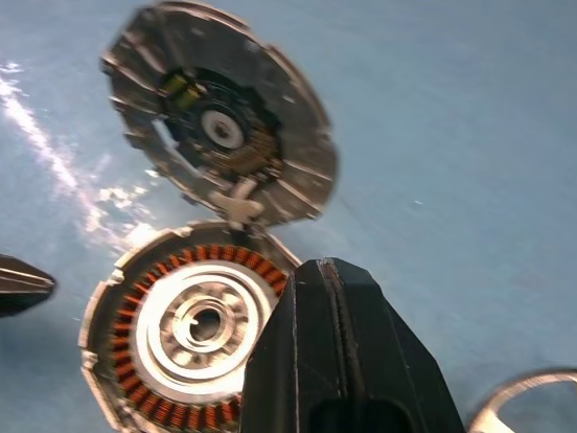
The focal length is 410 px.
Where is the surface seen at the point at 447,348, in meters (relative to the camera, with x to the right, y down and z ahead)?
(0.071, 0.059, 0.183)

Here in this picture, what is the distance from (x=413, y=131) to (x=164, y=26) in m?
0.18

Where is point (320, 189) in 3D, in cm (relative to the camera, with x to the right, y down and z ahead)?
(1.1, -0.9, 14.5)

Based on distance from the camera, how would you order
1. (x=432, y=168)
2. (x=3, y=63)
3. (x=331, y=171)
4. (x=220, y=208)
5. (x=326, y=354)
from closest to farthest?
(x=326, y=354) < (x=331, y=171) < (x=220, y=208) < (x=432, y=168) < (x=3, y=63)

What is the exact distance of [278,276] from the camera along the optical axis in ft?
0.58

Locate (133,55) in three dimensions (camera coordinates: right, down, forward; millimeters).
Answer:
(-53, -55, 139)

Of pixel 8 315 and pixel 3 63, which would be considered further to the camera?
pixel 3 63

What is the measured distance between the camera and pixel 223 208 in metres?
0.18

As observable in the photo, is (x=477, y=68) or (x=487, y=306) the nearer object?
(x=487, y=306)

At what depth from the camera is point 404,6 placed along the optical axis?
0.33m

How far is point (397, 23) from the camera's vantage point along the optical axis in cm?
32.2

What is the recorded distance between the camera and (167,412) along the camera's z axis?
5.83 inches

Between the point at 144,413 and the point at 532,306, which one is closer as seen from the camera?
the point at 144,413

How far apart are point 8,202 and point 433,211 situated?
9.85 inches

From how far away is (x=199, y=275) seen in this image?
0.592 feet

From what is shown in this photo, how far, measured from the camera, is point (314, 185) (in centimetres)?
14.5

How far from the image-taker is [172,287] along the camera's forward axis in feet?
0.58

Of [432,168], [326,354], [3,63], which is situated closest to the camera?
[326,354]

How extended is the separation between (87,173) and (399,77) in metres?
0.22

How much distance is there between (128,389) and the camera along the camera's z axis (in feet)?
0.50

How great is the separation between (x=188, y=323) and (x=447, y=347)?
0.11m

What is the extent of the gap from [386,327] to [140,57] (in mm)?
119

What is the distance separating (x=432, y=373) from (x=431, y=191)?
0.578 ft
